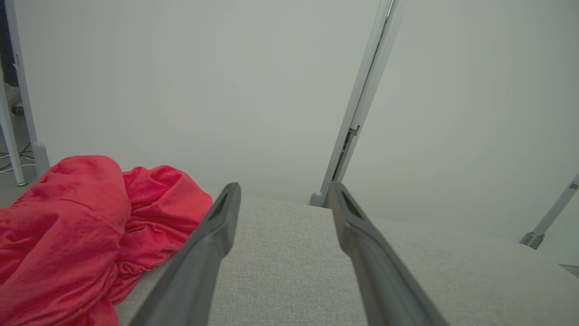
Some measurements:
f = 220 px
camera range to the point at (226,157): 28.6 inches.
proximity winner the garment @ (76,235) vs the point at (233,297): The garment @ (76,235).
line length the garment @ (76,235) to the point at (298,148): 24.2 inches.
the point at (298,148) vs the point at (418,268) closest: The point at (418,268).
the point at (356,172) distance to camera: 30.4 inches.
the point at (490,302) z distance from camera: 12.1 inches.
distance camera to the point at (42,167): 27.5 inches.
